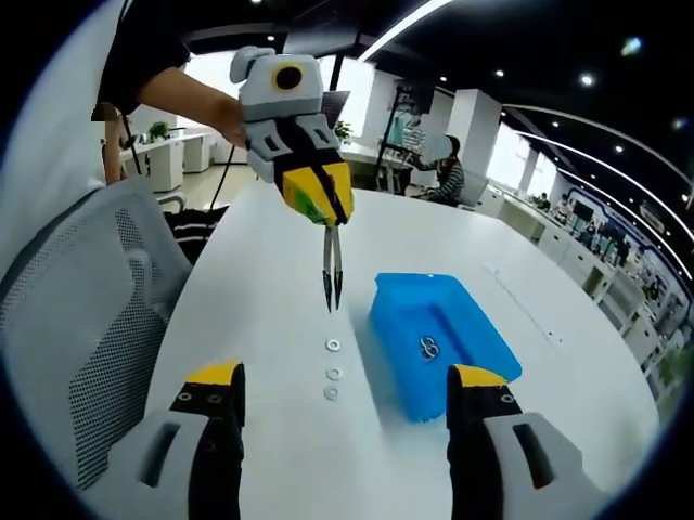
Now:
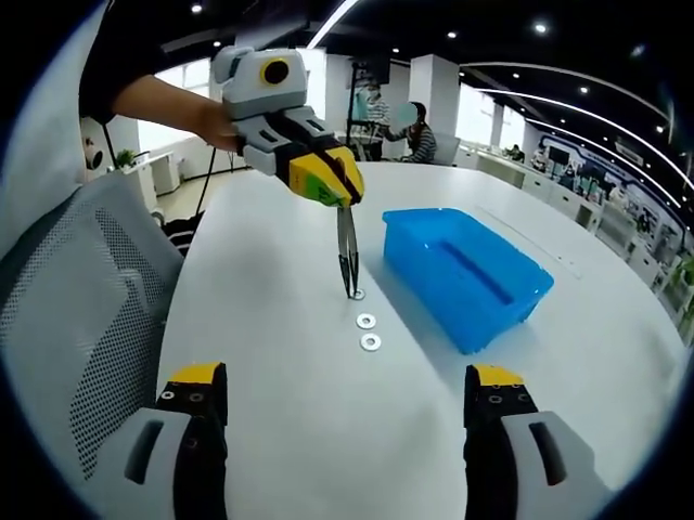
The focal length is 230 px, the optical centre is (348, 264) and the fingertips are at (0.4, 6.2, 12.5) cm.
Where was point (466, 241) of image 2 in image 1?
[454, 310]
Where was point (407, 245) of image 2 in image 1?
[392, 310]
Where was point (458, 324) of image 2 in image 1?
[415, 395]
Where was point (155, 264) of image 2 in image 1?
[164, 269]
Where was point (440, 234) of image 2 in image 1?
[429, 299]
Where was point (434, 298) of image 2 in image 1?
[400, 368]
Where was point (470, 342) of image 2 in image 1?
[421, 412]
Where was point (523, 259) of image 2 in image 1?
[500, 344]
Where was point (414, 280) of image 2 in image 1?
[389, 345]
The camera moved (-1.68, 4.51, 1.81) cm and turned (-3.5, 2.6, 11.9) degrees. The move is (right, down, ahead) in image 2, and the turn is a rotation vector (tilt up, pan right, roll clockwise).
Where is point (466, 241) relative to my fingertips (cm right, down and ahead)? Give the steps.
Match in image 1: (454, 310)
Lens distortion: too large to triangulate
Estimated depth ≈ 26.7 cm
Right of the camera ≈ 15.3 cm
Down from the camera ≈ -3.1 cm
Offset = (right, down, depth) - fingertips = (15.3, -3.1, 26.7) - (0.4, 6.2, 12.5) = (14.9, -9.3, 14.2) cm
Between the fingers? no
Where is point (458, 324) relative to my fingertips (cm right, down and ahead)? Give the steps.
Match in image 1: (415, 395)
Lens distortion: too large to triangulate
Estimated depth ≈ 16.1 cm
Right of the camera ≈ 8.6 cm
Down from the camera ≈ 4.7 cm
Offset = (right, down, depth) - fingertips = (8.6, 4.7, 16.1) - (0.4, 6.2, 12.5) = (8.2, -1.5, 3.6) cm
Between the fingers? no
